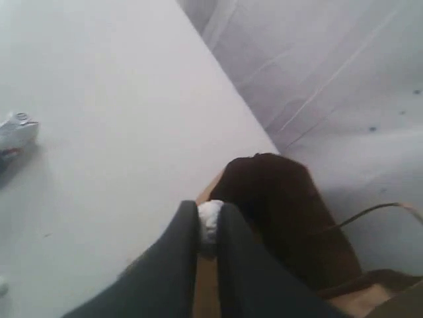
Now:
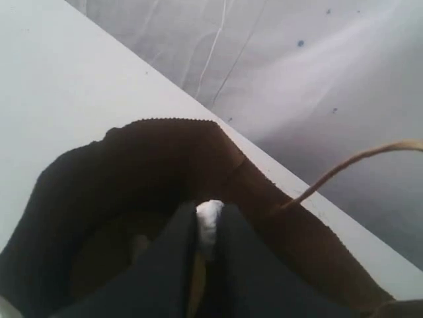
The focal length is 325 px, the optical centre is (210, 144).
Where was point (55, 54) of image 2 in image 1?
[187, 83]
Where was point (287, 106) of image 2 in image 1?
[346, 174]
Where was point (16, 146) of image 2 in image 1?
[150, 139]
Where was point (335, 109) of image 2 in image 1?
[385, 189]
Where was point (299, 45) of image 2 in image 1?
[370, 130]
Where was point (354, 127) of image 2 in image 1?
[398, 209]
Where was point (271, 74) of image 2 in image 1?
[341, 145]
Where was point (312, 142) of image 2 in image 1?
[358, 209]
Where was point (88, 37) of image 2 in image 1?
[211, 76]
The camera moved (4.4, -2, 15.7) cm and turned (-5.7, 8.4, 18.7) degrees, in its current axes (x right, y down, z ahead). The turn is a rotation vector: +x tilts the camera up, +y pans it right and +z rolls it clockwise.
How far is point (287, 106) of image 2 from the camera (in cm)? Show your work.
In image 1: (346, 174)
Lens distortion: small
With the camera's turn undone = (346, 174) rotated by (5.7, -8.4, -18.7) degrees = (291, 106)
Shift in x = 291 - 287 = 4 px, too small to triangulate
Depth ≈ 59.6 cm
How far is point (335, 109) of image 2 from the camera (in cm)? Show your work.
In image 1: (385, 189)
Lens distortion: small
With the camera's turn undone = (385, 189) rotated by (5.7, -8.4, -18.7) degrees = (328, 108)
Shift in x = 328 - 335 = -7 px, too small to triangulate
Depth ≈ 54.8 cm
